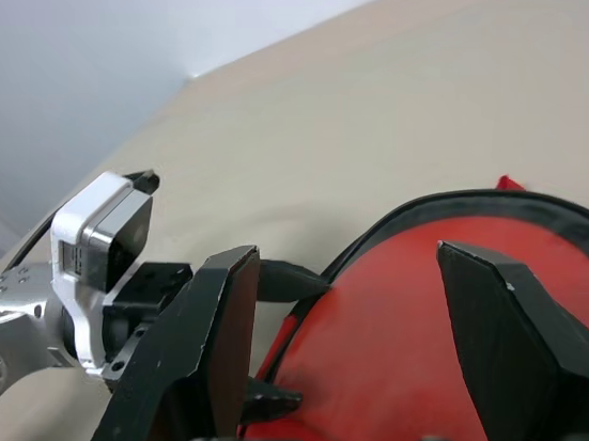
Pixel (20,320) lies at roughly 231 mm from the camera.
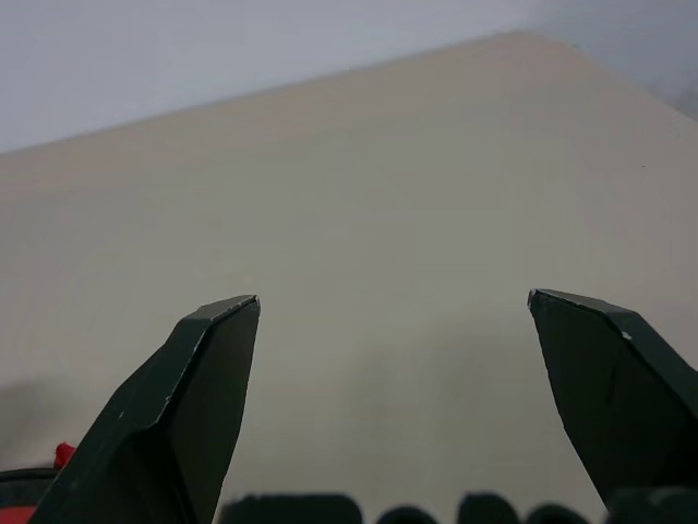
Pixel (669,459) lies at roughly 61 mm from the camera.
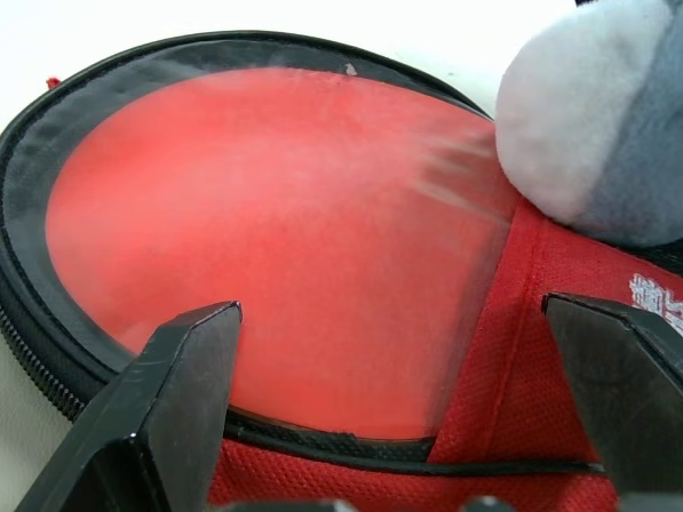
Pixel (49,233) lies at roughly 118 mm from the camera.
